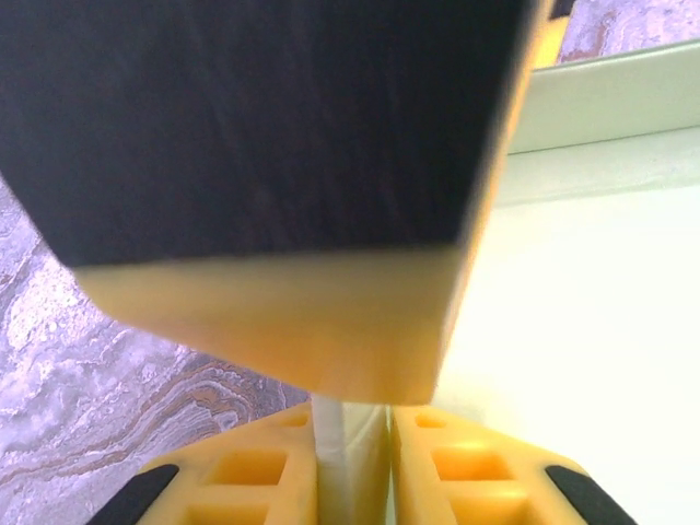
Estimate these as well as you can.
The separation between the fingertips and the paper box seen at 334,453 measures 34 mm.
